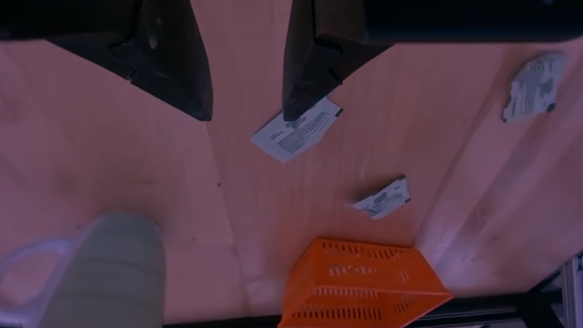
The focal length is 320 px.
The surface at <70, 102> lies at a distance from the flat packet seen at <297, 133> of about 5.6 in.
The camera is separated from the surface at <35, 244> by 9.0 in.
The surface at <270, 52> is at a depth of 7.0 in.
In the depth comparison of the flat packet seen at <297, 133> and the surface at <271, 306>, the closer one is the flat packet seen at <297, 133>.
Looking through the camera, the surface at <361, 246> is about 13.1 in away.
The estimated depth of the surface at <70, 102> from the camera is 7.4 in.
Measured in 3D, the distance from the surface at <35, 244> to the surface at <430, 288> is 13.3 in.
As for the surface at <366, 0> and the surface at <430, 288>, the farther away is the surface at <430, 288>.
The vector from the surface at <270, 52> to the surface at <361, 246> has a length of 9.0 in.
